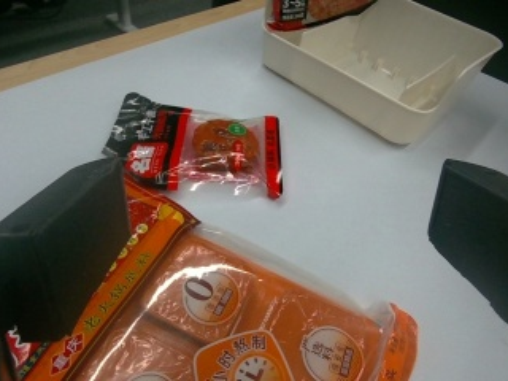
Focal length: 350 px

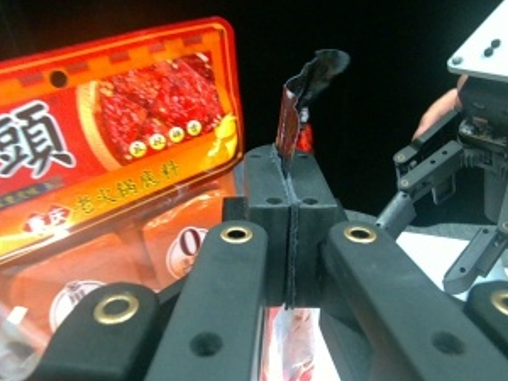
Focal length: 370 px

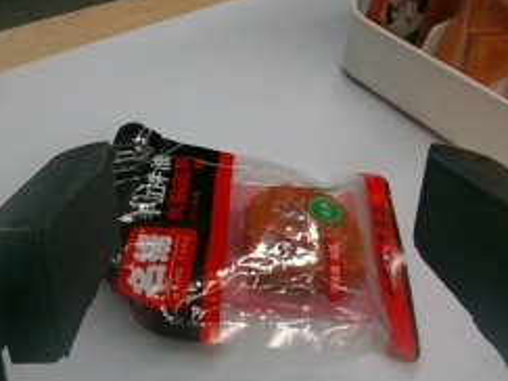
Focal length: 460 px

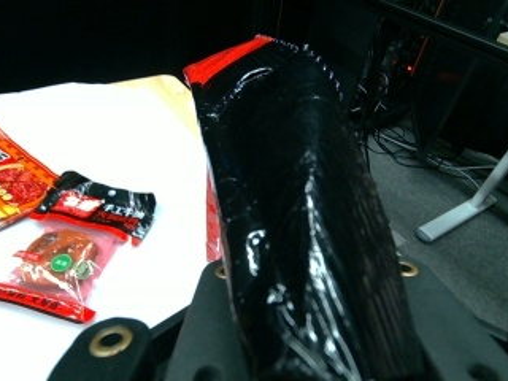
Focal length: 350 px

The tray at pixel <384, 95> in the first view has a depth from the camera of 33.2 centimetres.
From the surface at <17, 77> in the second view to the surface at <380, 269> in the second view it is 16.6 centimetres.
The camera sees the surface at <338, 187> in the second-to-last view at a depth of 24.4 centimetres.
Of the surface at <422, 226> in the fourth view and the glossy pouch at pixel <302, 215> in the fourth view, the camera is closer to the glossy pouch at pixel <302, 215> in the fourth view.
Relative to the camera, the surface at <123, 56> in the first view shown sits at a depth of 41.9 centimetres.
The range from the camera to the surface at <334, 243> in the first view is 27.6 centimetres.
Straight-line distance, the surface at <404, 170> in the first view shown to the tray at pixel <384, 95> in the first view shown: 7.6 centimetres.
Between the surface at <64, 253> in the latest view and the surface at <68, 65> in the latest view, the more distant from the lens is the surface at <68, 65> in the latest view.
